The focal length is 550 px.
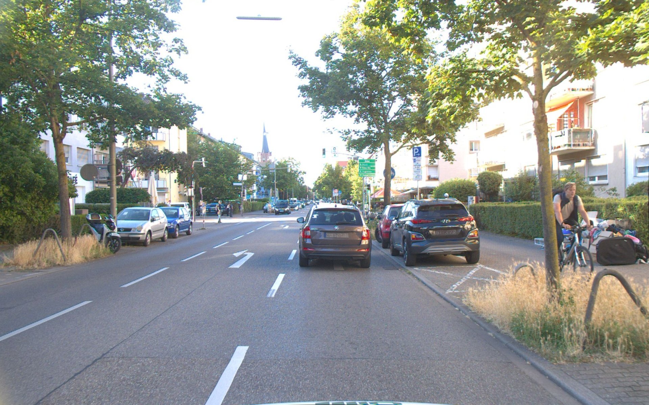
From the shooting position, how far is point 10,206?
19.6 meters

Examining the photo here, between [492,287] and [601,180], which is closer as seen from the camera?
[492,287]

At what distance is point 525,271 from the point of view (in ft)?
26.8

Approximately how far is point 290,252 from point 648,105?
15.4m

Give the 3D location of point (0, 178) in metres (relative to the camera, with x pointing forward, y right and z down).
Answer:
(18.79, -11.34, -0.70)

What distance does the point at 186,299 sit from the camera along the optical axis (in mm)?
8498

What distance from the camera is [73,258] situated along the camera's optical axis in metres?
15.5

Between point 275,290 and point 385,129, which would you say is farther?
point 385,129

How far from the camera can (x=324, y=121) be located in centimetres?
2523

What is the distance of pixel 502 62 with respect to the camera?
7.73m

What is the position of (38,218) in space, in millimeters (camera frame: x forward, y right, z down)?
(21462, -11444, 715)

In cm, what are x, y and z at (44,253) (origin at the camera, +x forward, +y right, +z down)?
(1561, -816, 147)

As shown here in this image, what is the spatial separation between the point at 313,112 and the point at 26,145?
39.7 feet

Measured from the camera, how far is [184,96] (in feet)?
56.6

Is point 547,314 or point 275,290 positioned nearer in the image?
point 547,314

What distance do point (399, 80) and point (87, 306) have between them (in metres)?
18.8

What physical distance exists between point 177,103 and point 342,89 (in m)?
8.28

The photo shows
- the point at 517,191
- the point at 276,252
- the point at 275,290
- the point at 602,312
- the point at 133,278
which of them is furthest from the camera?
the point at 517,191

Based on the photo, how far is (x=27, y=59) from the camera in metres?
11.6

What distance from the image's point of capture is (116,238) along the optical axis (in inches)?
734

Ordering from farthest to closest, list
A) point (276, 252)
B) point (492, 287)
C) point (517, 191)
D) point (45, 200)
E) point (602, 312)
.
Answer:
point (517, 191) > point (45, 200) > point (276, 252) > point (492, 287) > point (602, 312)

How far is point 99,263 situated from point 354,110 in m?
14.7

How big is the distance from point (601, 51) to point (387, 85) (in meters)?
19.2
